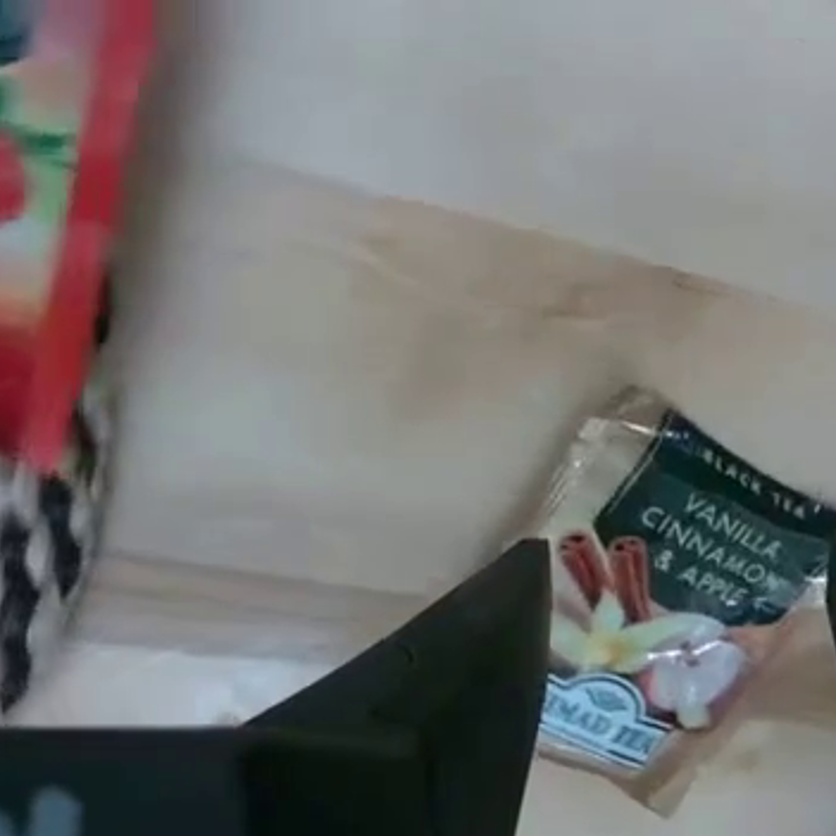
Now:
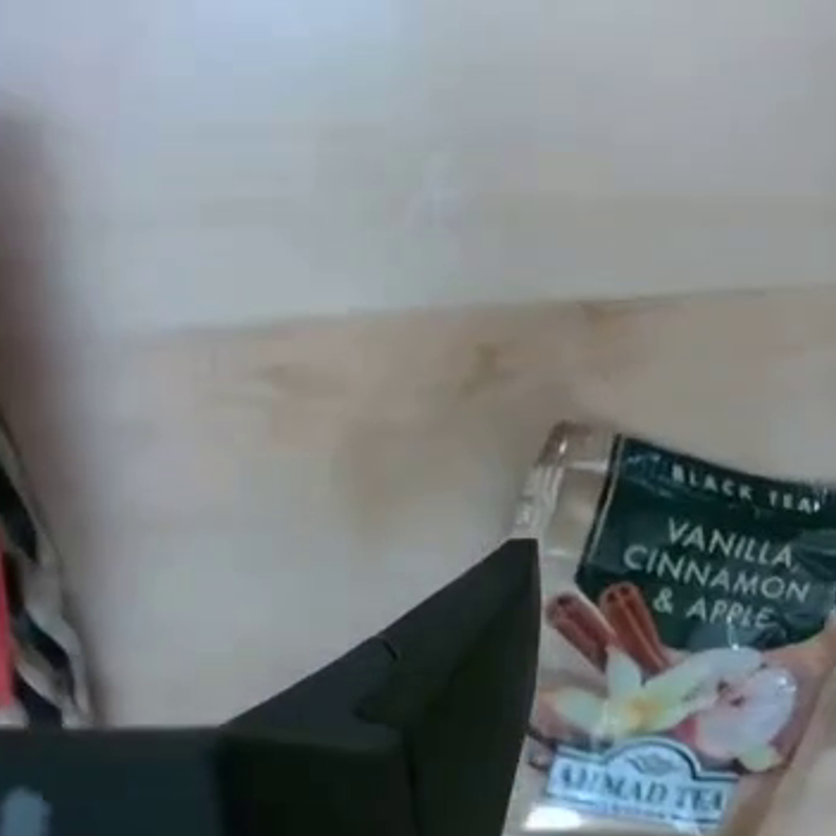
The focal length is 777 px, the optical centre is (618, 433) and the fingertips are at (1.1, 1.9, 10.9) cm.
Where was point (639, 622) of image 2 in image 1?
[636, 574]
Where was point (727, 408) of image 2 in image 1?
[756, 402]
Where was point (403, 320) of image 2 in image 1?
[510, 234]
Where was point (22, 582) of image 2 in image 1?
[86, 363]
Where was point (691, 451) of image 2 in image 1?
[717, 430]
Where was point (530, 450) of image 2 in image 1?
[592, 396]
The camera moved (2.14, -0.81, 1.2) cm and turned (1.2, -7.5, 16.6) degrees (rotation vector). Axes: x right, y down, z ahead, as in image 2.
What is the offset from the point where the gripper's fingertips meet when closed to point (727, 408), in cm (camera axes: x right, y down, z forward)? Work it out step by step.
Match in image 1: (756, 402)
Lens distortion: small
Without the rotation = (756, 402) rotated by (-1.2, 7.5, -16.6) degrees = (849, 363)
Shift in x = 849 - 727 = 122 px
Pixels from centre = 849 - 618 = 231 px
Depth = (focal length × move right - pixels from centre × move ahead) / shift = (777 × 2.14 - 231 × 1.2) / 122 = (1662.78 - 277.2) / 122 = 1385.58 / 122 = 11.4 cm
Right of the camera = (x - centre x) × depth / focal length = (727 - 618) × 11.4 / 777 = 1.6 cm
Down from the camera = (y - centre y) × depth / focal length = (408 - 433) × 11.4 / 777 = -0.4 cm
From the fingertips = (right, down, depth) - fingertips = (1.6, -0.4, 11.4) - (1.1, 1.9, 10.9) = (0.5, -2.3, 0.5) cm
Between the fingers? no
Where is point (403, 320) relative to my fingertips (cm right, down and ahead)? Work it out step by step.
Match in image 1: (510, 234)
Lens distortion: small
Without the rotation = (510, 234) rotated by (-1.2, 7.5, -16.6) degrees = (562, 278)
Shift in x = 562 - 403 = 159 px
Pixels from centre = 562 - 618 = -56 px
Depth = (focal length × move right - pixels from centre × move ahead) / shift = (777 × 2.14 - (-56) × 1.2) / 159 = (1662.78 - (-67.2)) / 159 = 1729.98 / 159 = 10.9 cm
Right of the camera = (x - centre x) × depth / focal length = (403 - 618) × 10.9 / 777 = -3.0 cm
Down from the camera = (y - centre y) × depth / focal length = (320 - 433) × 10.9 / 777 = -1.6 cm
From the fingertips = (right, down, depth) - fingertips = (-3.0, -1.6, 10.9) - (1.1, 1.9, 10.9) = (-4.1, -3.5, 0.0) cm
Between the fingers? no
